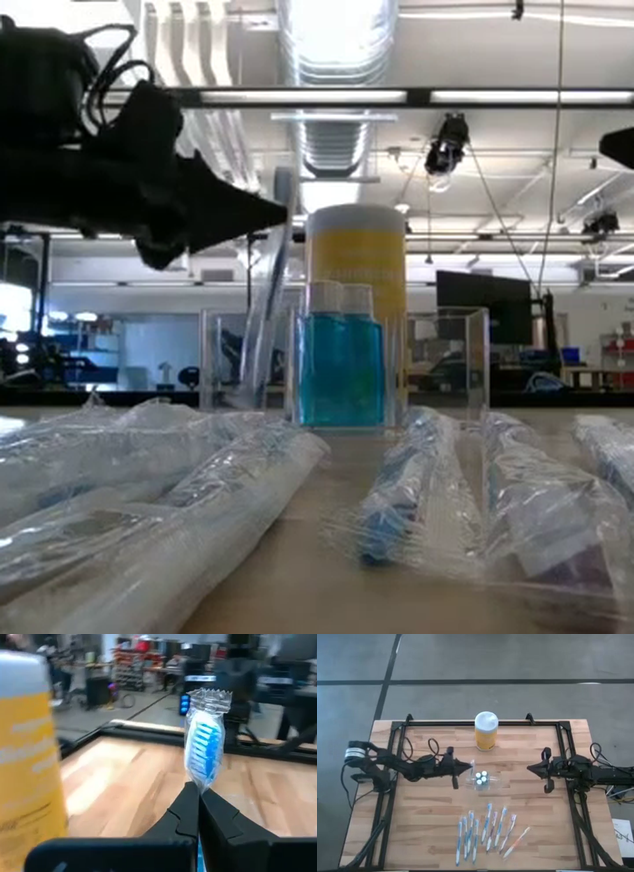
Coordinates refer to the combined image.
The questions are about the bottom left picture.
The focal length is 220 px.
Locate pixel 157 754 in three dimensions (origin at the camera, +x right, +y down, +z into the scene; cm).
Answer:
(0.0, 0.4, 58.3)

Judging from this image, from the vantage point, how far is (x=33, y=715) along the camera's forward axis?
190 millimetres

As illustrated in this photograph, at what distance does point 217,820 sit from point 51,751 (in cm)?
18.7

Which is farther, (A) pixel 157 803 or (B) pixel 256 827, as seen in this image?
(A) pixel 157 803

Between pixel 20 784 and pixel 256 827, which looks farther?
pixel 20 784

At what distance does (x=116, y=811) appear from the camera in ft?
1.191

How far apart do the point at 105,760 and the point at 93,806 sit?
0.184 metres

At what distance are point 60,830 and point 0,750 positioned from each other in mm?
107

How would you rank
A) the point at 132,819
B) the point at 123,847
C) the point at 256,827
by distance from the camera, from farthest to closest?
the point at 132,819 → the point at 256,827 → the point at 123,847

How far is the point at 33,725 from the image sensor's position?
192 millimetres

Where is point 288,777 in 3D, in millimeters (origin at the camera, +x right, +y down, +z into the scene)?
(306, 58, 482)

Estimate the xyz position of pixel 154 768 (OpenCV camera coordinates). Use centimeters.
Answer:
(-0.8, 3.7, 50.7)

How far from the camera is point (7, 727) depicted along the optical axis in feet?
0.584

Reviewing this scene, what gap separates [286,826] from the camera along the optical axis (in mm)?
336

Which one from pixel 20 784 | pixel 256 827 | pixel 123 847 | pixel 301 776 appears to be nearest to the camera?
pixel 123 847

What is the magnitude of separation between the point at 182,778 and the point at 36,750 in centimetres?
31.7

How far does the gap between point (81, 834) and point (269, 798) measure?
342mm

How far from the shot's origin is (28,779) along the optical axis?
198mm

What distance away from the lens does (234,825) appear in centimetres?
6.3

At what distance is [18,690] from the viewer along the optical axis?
17.7 centimetres

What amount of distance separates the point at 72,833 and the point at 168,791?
180mm

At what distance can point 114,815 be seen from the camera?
0.352m
